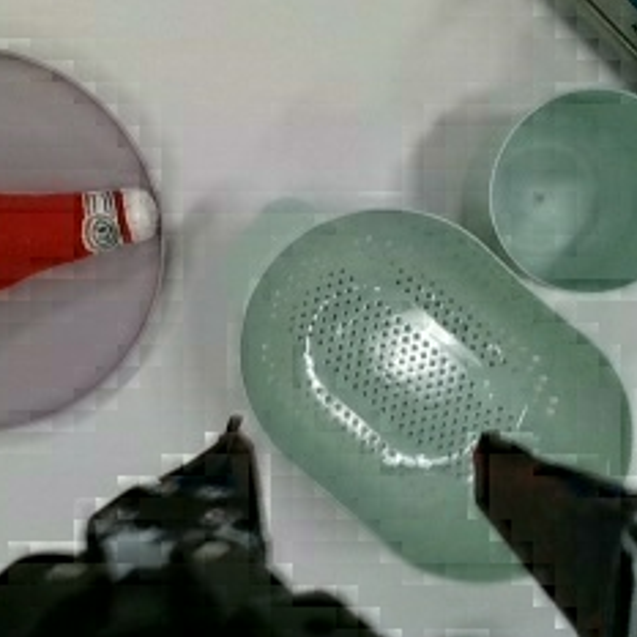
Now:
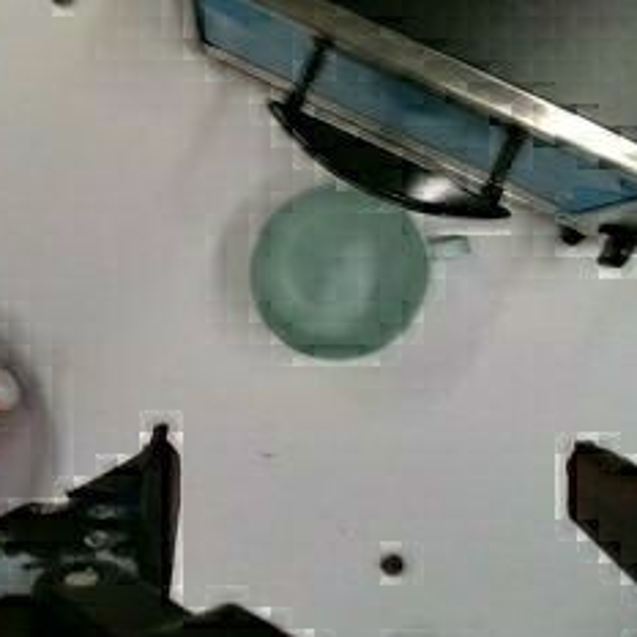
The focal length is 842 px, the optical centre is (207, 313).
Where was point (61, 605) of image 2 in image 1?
on the gripper
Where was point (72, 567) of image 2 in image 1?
on the gripper
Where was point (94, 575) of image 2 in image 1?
on the gripper
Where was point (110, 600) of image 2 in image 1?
on the gripper
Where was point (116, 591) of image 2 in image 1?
on the gripper
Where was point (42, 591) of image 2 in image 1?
on the gripper
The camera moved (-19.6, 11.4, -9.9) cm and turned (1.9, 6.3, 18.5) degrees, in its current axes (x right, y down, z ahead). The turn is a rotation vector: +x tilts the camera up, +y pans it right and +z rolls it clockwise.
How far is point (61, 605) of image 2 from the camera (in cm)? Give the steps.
Match in image 1: it moves with the camera, so can't triangulate
Estimated depth ≈ 9.8 cm
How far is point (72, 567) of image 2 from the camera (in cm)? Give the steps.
Match in image 1: it moves with the camera, so can't triangulate
Estimated depth ≈ 10.5 cm
